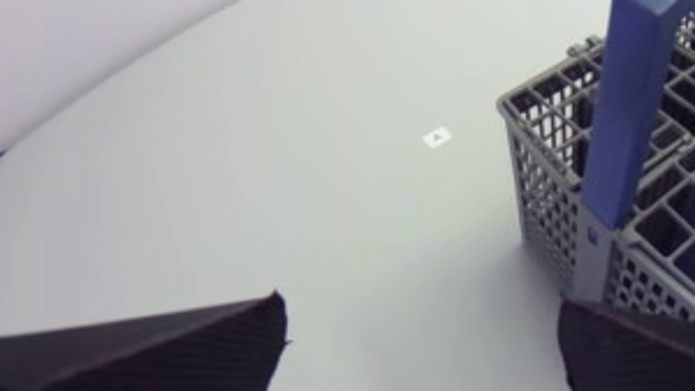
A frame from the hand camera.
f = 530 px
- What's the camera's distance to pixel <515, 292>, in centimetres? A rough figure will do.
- 29 cm
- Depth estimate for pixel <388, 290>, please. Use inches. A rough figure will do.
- 13 in
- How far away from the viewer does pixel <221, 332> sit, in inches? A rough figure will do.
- 3 in
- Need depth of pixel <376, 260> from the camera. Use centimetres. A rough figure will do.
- 34 cm
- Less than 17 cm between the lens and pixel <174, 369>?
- yep
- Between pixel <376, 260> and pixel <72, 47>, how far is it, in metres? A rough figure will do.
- 0.50 m
